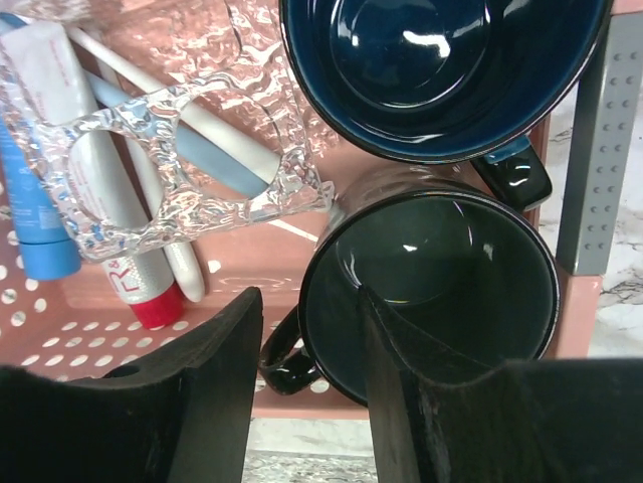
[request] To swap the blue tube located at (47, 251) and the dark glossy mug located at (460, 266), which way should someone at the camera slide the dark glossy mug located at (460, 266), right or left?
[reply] left
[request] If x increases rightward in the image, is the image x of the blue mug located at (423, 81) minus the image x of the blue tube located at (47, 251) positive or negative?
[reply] positive
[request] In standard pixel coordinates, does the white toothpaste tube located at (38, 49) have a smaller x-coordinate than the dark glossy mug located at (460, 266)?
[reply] yes
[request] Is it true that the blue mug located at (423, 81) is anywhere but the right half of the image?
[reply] no
